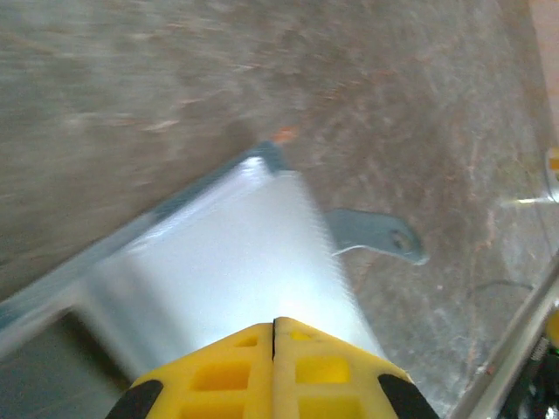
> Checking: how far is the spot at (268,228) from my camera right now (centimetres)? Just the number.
13.8
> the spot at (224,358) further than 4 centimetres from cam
yes
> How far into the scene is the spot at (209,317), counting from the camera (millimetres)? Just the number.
118
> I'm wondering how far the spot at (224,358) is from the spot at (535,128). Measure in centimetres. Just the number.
51.1
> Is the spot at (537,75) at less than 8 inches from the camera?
no
